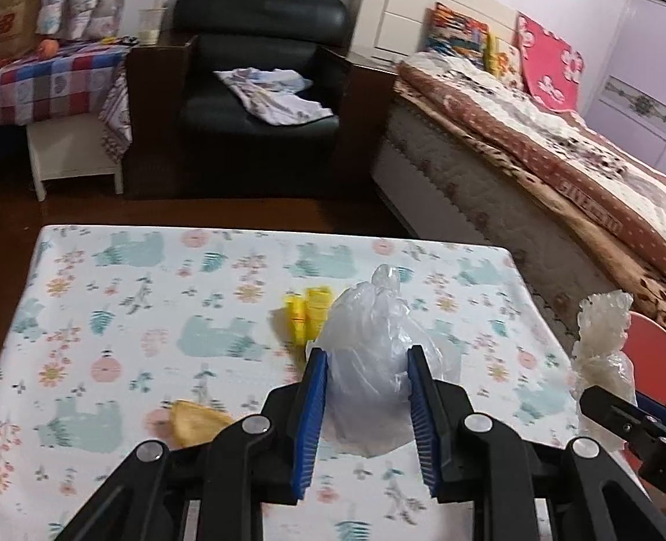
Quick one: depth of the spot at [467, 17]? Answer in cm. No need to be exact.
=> 145
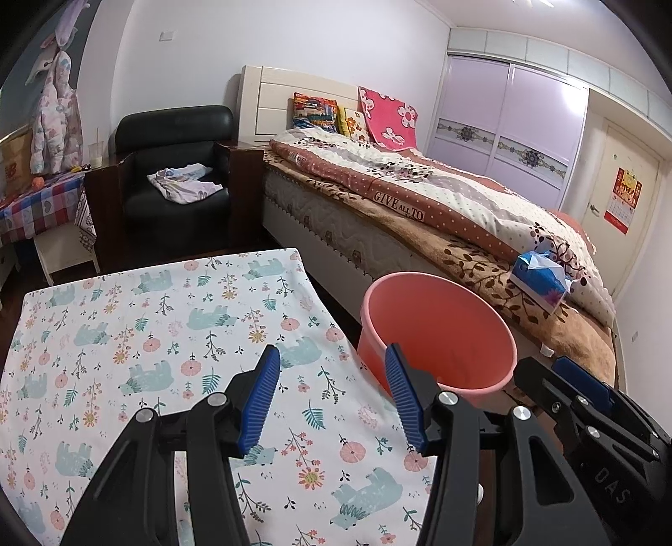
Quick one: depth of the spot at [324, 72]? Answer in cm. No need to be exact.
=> 157
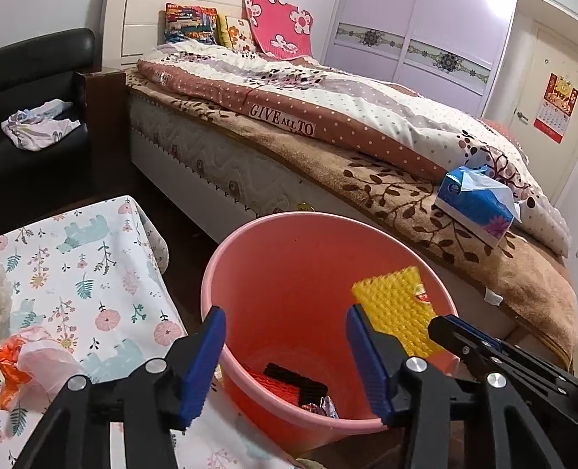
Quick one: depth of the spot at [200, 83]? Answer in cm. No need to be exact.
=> 75
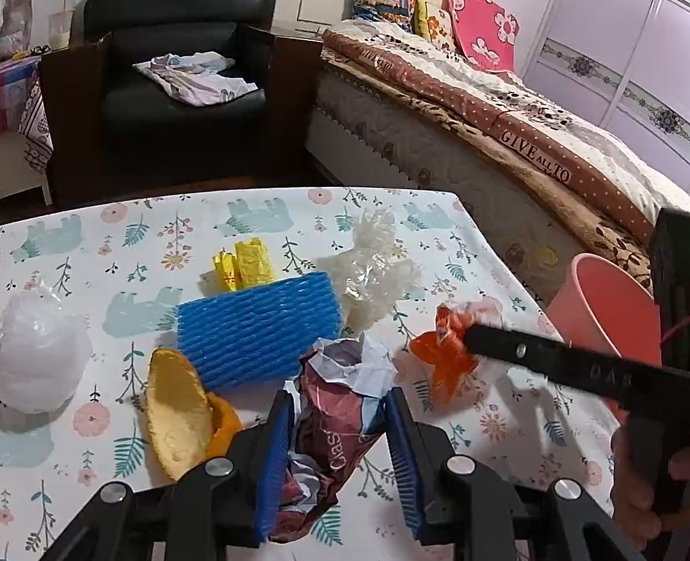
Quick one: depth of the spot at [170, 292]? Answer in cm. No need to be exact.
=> 22
